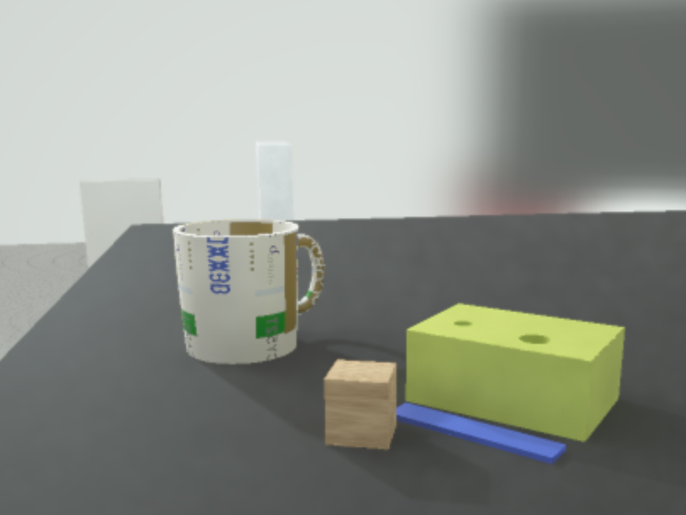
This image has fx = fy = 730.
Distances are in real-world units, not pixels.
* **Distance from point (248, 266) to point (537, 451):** 9.3 inches
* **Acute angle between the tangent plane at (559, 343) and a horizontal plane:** 1 degree
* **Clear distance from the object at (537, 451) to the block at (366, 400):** 0.3 inches
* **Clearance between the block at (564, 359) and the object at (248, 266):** 4.7 inches
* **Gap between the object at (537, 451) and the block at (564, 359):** 0.4 inches
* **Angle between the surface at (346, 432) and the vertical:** 0 degrees
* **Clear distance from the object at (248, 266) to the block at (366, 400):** 4.8 inches
